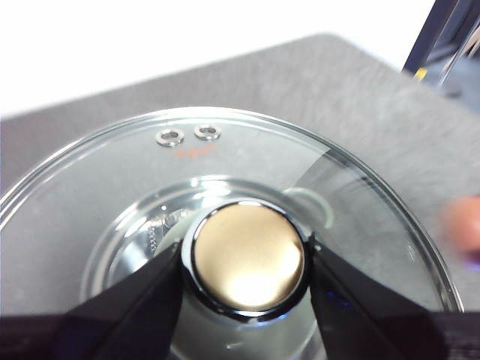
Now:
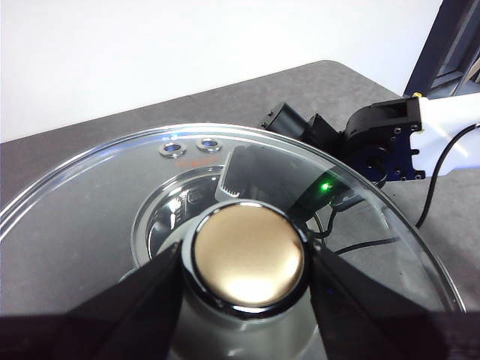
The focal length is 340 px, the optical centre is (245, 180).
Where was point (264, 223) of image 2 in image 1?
moved
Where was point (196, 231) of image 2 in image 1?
moved
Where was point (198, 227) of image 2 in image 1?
moved
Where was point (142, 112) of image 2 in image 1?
[113, 94]
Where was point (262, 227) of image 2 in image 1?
moved
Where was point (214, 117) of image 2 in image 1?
[199, 100]
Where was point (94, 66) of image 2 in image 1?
[47, 37]
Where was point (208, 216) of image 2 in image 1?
moved
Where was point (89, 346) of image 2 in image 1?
on the gripper
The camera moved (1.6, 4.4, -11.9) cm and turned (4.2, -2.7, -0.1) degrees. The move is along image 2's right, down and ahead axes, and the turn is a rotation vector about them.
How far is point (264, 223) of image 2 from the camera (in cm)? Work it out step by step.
Same point in image 1: it moved, so can't triangulate
Depth ≈ 11.6 cm
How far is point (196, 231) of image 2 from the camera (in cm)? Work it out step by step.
Same point in image 1: it moved, so can't triangulate
Depth ≈ 11.1 cm
